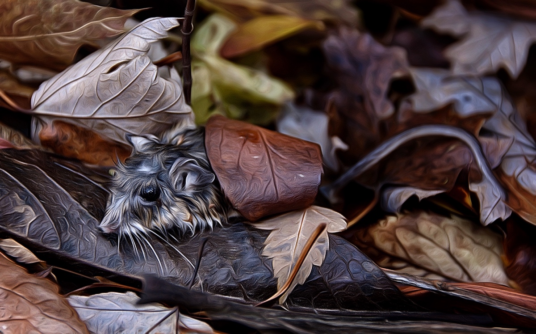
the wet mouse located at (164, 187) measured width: 29 mm
